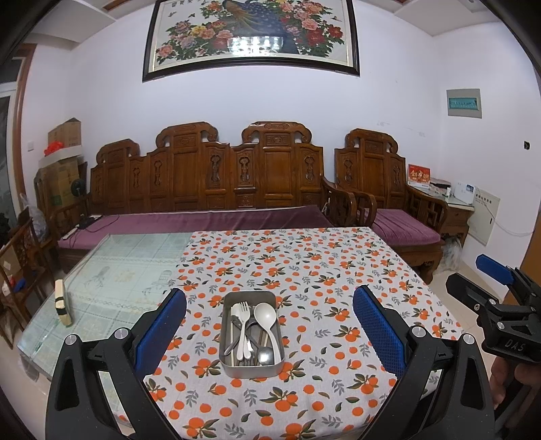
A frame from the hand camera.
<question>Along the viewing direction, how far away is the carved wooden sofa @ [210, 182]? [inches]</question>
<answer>about 58.9 in</answer>
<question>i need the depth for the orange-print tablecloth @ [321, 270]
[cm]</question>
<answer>about 65.8 cm</answer>
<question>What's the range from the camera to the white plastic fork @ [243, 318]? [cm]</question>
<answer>about 46.0 cm</answer>
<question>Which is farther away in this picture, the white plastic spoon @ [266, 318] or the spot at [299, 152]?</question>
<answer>the spot at [299, 152]</answer>
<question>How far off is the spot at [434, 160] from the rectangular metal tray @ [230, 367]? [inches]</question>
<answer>about 89.6 in</answer>
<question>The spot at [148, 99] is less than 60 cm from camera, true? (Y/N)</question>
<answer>N</answer>
